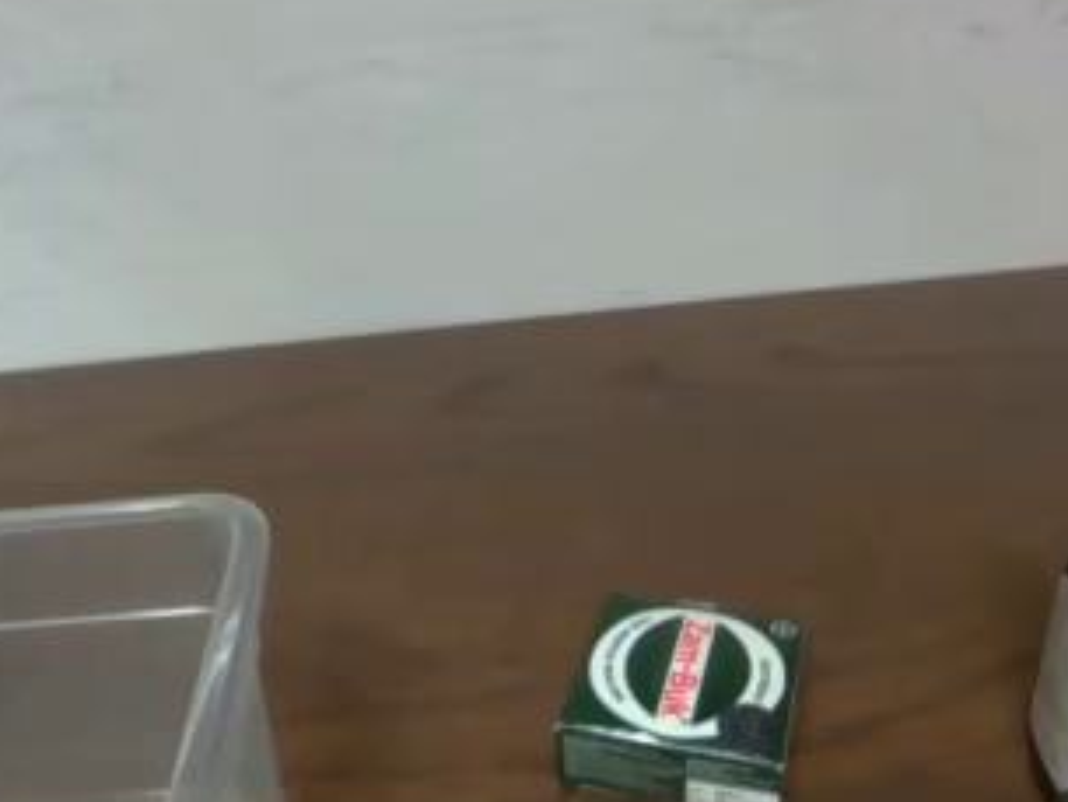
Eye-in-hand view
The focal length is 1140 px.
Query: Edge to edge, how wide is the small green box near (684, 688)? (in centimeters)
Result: I'd estimate 6.0 cm.
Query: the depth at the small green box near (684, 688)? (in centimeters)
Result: 32.2 cm, roughly.
